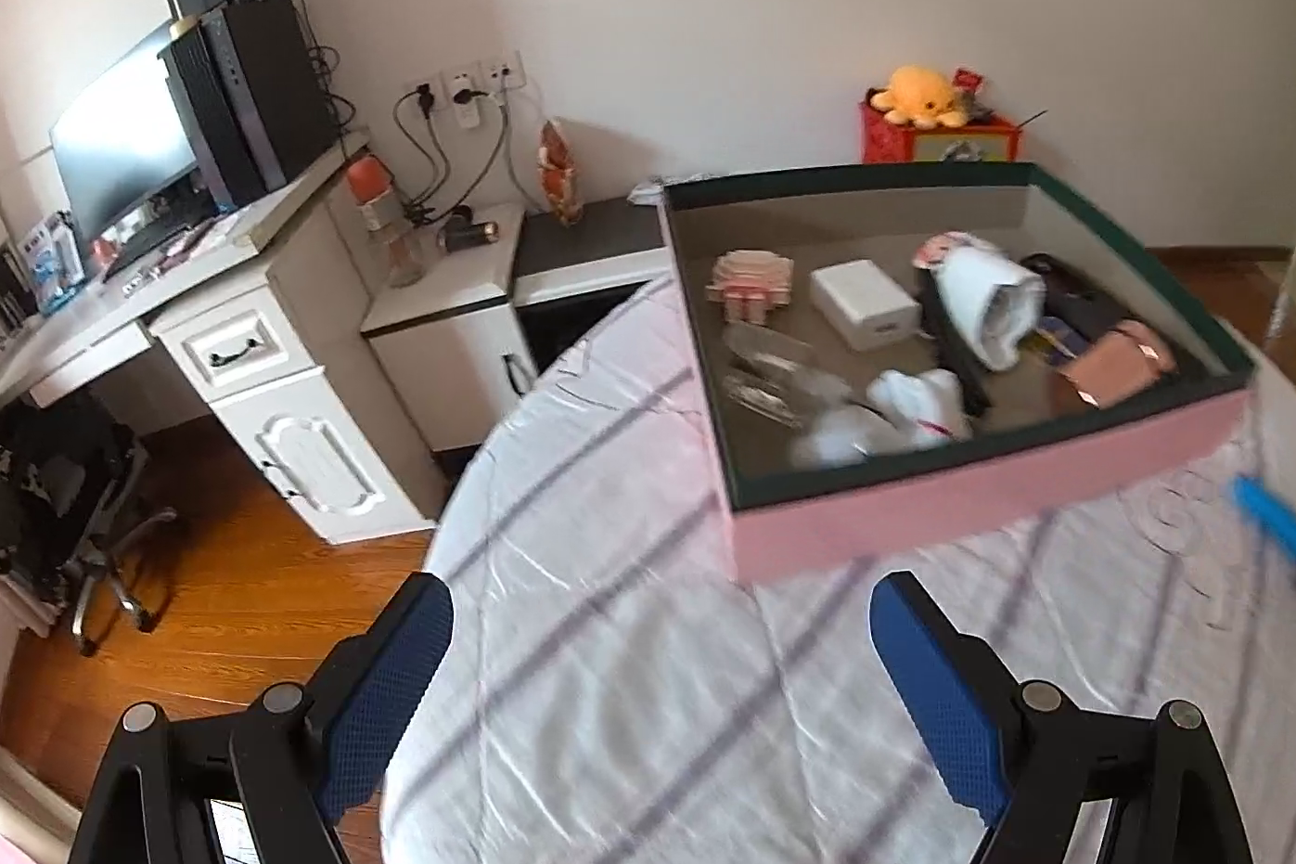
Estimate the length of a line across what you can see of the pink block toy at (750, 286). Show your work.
Real size ~ 4.4 cm
Opposite edges: (710, 284), (791, 290)
Apparent size = sqrt((791 - 710)**2 + (290 - 284)**2) = 81 px
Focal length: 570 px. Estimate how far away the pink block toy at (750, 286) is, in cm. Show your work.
Distance from the camera = focal length * real size / apparent size = 570 * 4.4 / 81 = 31.0 cm
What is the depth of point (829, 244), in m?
0.358
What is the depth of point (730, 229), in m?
0.348
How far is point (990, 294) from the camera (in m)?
0.250
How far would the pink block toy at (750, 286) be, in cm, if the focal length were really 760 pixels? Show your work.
Distance from the camera = focal length * real size / apparent size = 760 * 4.4 / 81 = 41.3 cm
